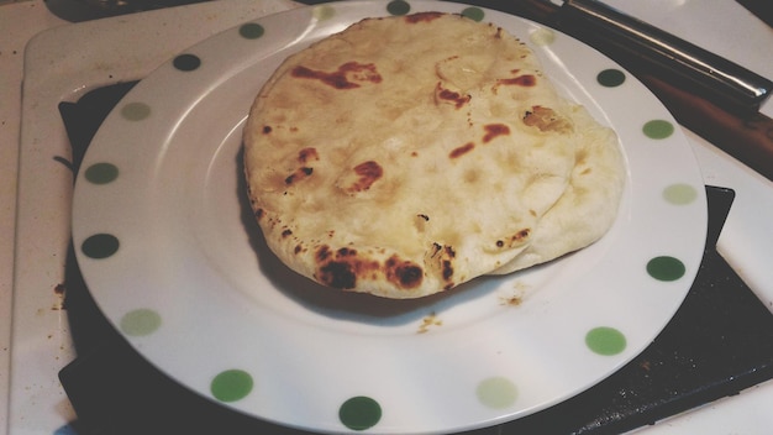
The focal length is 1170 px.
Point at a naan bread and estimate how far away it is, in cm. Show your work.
Pixel: (421, 157)
Opposite edges: (247, 150), (621, 168)
Size in the image = √((621 - 247)² + (168 - 150)²) = 374 px
True size ≈ 16.0 cm
Distance = focal length × true size / size in the image = 1170 × 16.0 / 374 = 50.1 cm
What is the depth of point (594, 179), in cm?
50.1
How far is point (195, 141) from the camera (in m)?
0.553
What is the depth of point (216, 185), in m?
0.538
